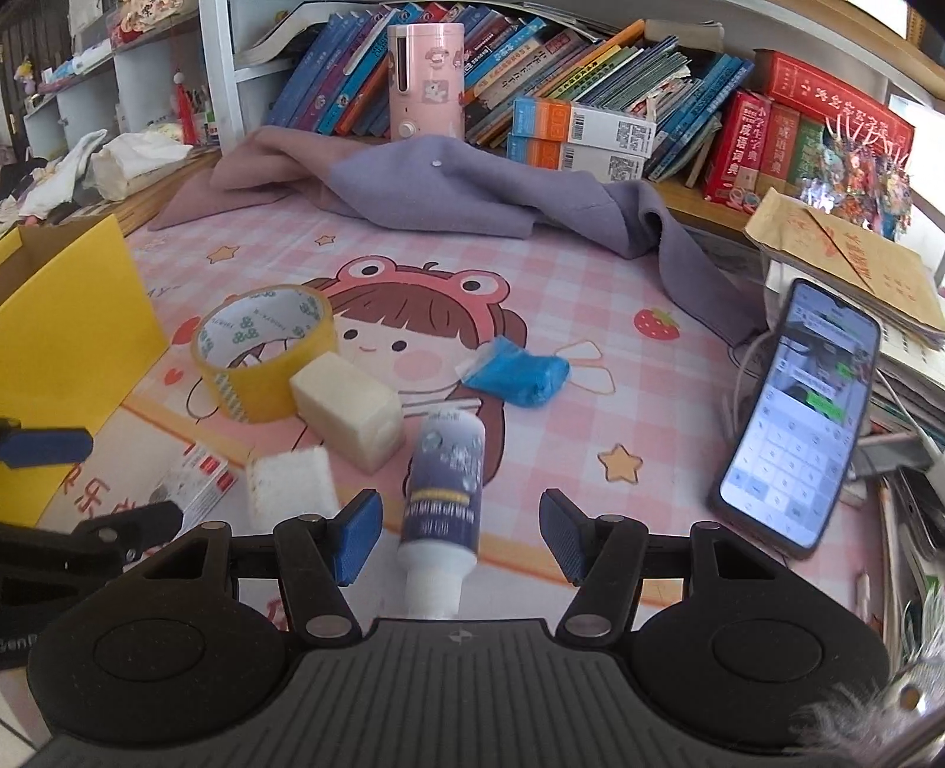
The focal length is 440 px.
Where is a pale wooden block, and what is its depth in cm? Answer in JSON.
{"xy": [355, 412], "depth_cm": 19.8}
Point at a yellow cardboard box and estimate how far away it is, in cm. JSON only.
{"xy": [80, 331], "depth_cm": 20.2}
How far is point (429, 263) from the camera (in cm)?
35.9
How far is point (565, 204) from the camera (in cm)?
36.1
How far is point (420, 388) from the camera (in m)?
0.26
